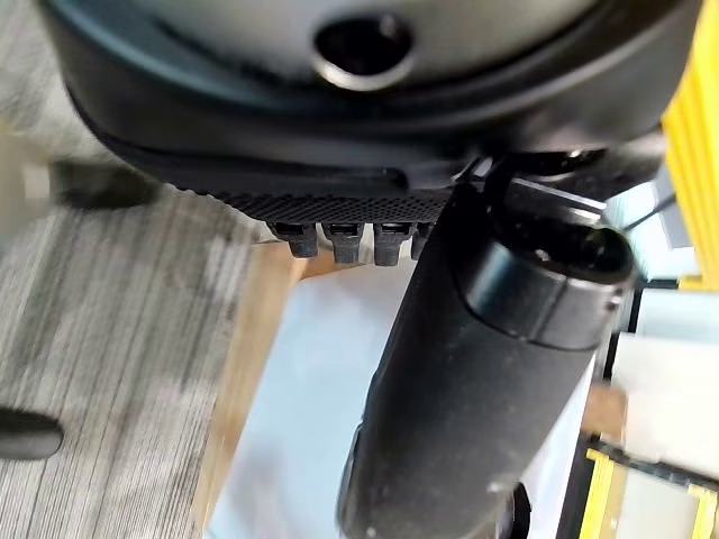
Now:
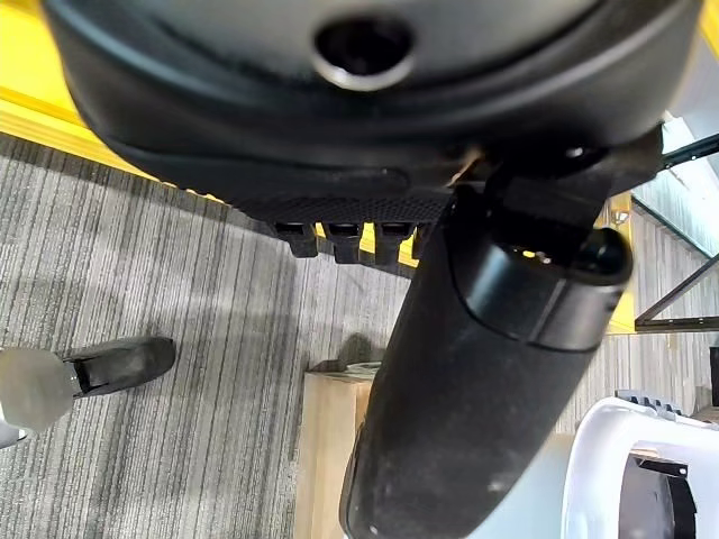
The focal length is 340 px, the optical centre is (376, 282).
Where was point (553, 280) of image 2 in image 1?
on the gripper
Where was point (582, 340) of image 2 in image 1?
on the gripper
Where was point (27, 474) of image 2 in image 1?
out of view
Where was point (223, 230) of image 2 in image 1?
hidden
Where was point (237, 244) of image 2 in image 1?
hidden
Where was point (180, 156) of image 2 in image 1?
on the gripper
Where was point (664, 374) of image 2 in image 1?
hidden
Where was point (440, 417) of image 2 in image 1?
on the gripper
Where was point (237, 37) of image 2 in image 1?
on the gripper
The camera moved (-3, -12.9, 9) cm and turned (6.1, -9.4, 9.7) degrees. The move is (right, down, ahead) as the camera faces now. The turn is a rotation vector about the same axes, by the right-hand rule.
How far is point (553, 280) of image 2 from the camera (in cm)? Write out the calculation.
Same point in image 1: it moves with the camera, so can't triangulate
Depth: about 6.3 cm
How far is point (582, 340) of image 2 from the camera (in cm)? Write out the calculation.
Same point in image 1: it moves with the camera, so can't triangulate
Depth: about 6.8 cm
